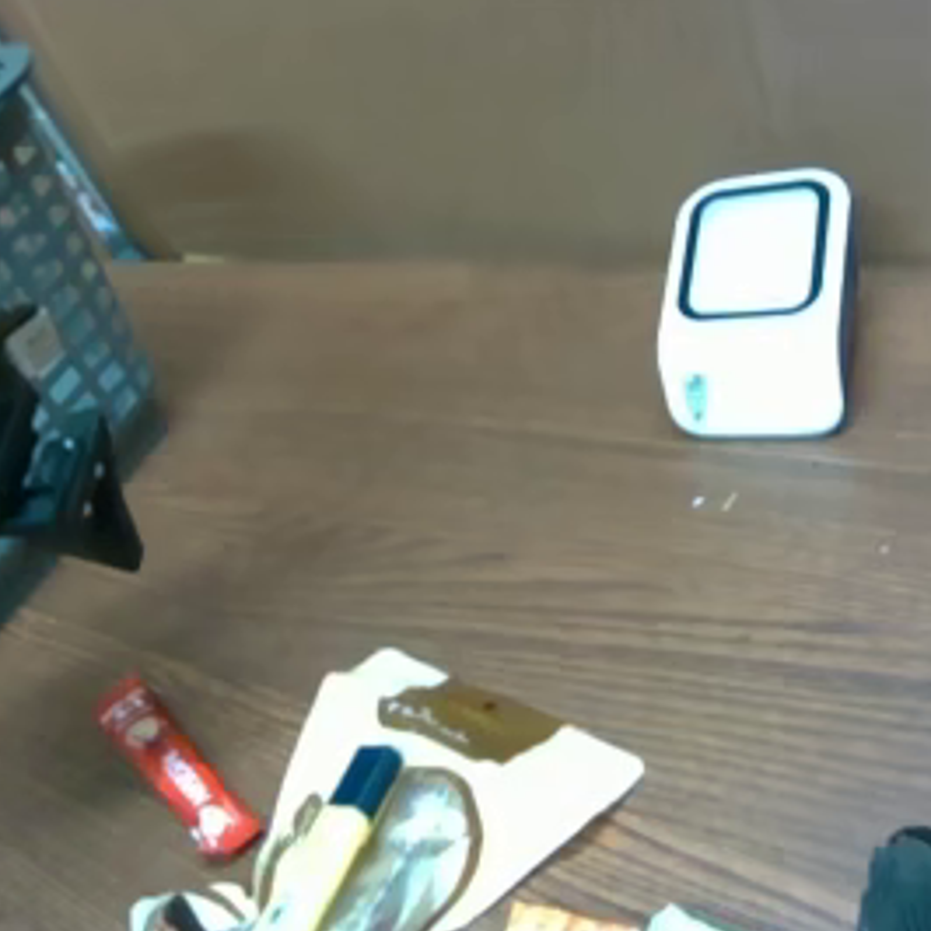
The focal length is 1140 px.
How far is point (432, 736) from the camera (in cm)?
49.9
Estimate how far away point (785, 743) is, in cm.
46.8
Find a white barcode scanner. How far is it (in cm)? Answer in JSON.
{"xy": [750, 344], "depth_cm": 56.4}
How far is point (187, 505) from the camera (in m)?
0.774
